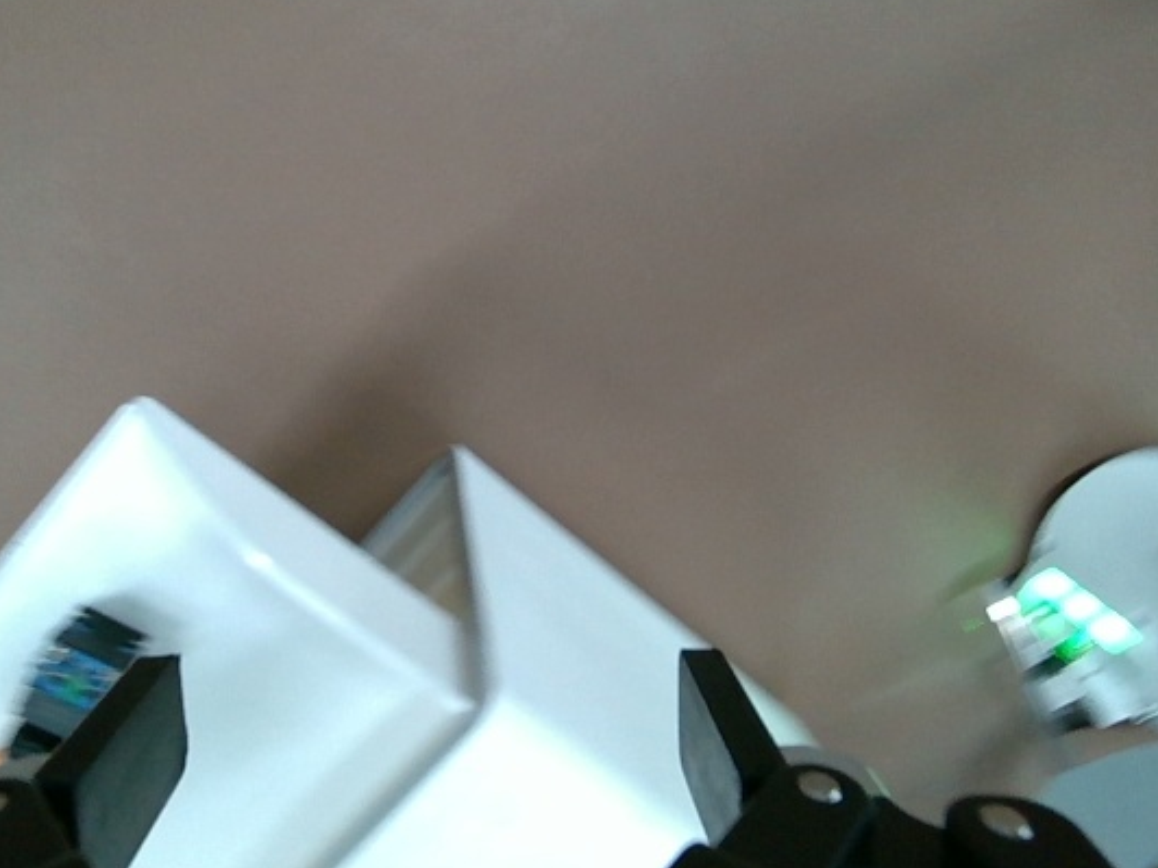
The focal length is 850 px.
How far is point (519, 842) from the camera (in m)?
0.323
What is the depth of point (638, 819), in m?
0.325
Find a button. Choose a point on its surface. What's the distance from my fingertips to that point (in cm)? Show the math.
Where the fingertips would meet: pixel (430, 664), depth ≈ 16.4 cm
Button: pixel (79, 673), depth ≈ 33.9 cm
Forward = object depth − fingertip depth = 33.9 − 16.4 = 17.5 cm
Right of the fingertips ≈ -15.4 cm
Down from the fingertips ≈ 6.8 cm
Total distance = √(forward² + right² + down²) = √(17.5² + (-15.4)² + 6.8²) = 24.3 cm
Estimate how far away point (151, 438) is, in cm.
33.2
